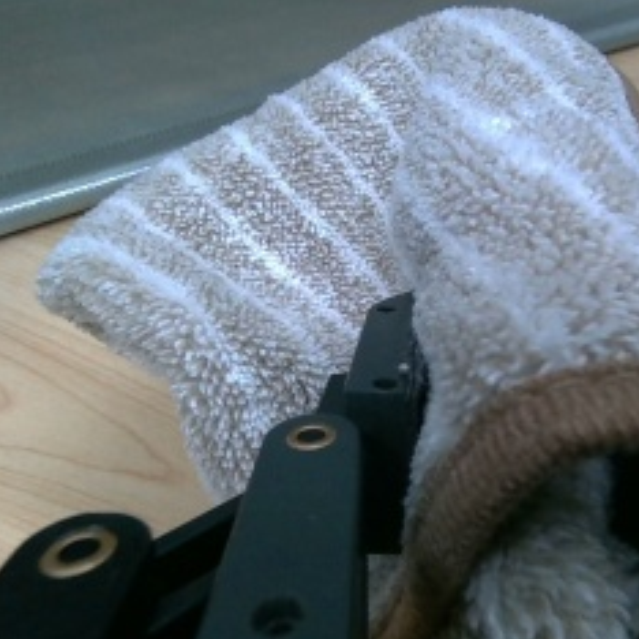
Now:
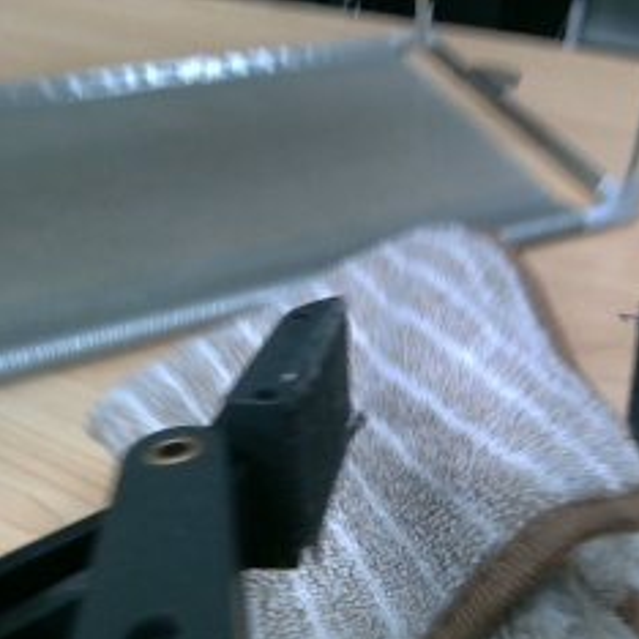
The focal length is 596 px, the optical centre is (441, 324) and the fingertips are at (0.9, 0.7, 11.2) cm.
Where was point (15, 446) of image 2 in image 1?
out of view
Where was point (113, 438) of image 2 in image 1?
[97, 307]
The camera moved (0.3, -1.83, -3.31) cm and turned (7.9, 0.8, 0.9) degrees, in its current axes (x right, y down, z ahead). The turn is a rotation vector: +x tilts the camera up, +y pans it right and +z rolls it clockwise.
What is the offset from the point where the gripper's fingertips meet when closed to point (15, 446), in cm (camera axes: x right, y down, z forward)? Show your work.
Match in image 1: out of view, so can't triangulate
Depth ≈ 19.4 cm
Right of the camera = (x − centre x) × depth ÷ focal length = (15 − 441) × 19.4 ÷ 596 = -13.9 cm
Down from the camera = (y − centre y) × depth ÷ focal length = (446 − 324) × 19.4 ÷ 596 = 4.0 cm
From the fingertips = (right, down, depth) − fingertips = (-13.9, 4.0, 19.4) − (0.9, 0.7, 11.2) = (-14.8, 3.3, 8.2) cm
Is that point where the fingertips would close? no
